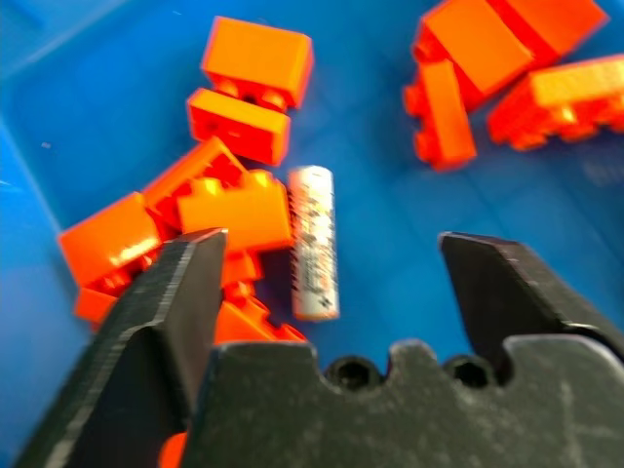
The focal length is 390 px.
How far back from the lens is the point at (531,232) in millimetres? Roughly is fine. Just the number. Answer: 131
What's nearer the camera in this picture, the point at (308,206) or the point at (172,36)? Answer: point at (308,206)
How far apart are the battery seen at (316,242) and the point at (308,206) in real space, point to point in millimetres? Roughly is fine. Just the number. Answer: 12
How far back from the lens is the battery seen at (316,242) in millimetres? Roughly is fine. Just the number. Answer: 123
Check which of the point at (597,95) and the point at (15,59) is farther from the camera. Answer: point at (15,59)
